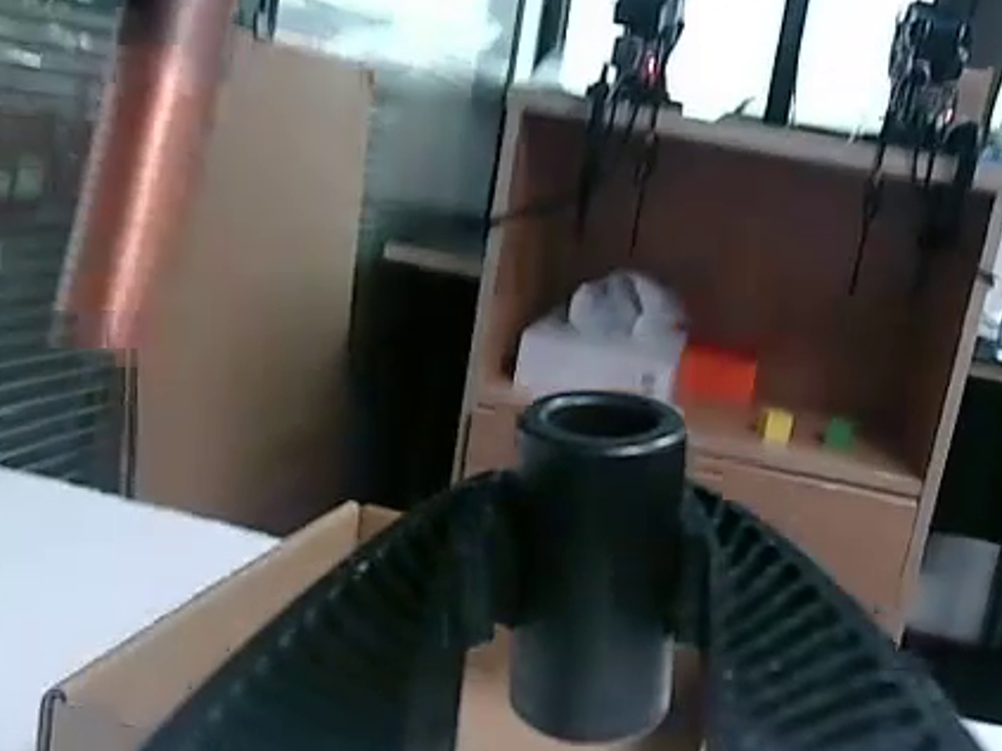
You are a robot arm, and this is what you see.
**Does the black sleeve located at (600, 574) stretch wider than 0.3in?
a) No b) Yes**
b

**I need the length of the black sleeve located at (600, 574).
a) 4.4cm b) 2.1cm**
a

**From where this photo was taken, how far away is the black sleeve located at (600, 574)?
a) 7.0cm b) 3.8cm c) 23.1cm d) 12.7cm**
d

